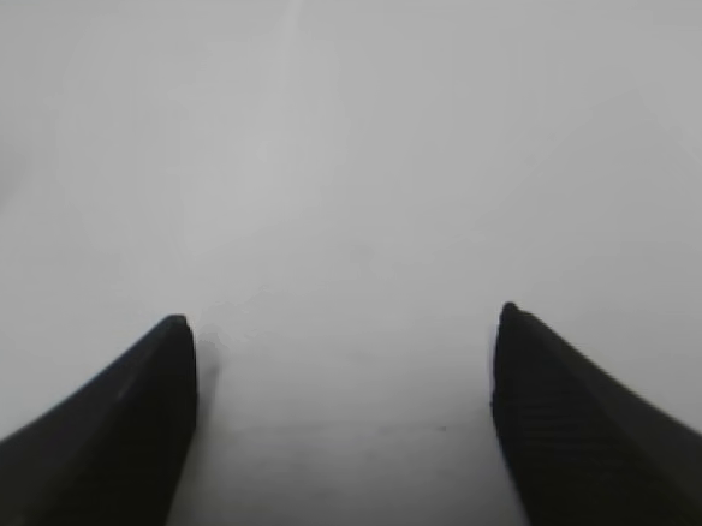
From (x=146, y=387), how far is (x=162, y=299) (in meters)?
0.05

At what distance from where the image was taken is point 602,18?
24.0cm

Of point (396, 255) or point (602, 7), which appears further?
point (602, 7)

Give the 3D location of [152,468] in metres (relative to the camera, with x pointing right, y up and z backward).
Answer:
(-0.032, -0.033, -0.098)

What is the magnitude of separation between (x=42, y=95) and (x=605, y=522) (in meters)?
0.20

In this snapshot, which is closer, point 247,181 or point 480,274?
point 480,274

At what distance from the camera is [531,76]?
0.21 meters

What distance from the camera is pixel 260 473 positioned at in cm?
10.9

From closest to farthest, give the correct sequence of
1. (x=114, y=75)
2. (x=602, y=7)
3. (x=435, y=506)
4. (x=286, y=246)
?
(x=435, y=506) < (x=286, y=246) < (x=114, y=75) < (x=602, y=7)

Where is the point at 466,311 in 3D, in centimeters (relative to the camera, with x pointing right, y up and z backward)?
(2.6, -1.1, -13.4)

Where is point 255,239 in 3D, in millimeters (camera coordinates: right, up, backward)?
(-24, 6, -151)

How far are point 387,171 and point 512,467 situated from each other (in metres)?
0.09

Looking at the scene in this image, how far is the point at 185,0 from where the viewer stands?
25.4 cm

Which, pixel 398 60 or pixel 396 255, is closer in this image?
pixel 396 255

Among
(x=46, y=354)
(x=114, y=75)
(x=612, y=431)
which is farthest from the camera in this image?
(x=114, y=75)

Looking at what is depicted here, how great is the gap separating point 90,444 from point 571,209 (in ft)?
0.42

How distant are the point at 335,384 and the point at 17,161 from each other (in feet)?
0.40

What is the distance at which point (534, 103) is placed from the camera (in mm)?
195

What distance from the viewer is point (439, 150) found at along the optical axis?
177 millimetres

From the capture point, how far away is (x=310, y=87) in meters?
0.20

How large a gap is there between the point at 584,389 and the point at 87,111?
173mm

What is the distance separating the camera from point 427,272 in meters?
0.14

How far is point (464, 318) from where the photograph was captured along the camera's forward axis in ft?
0.44
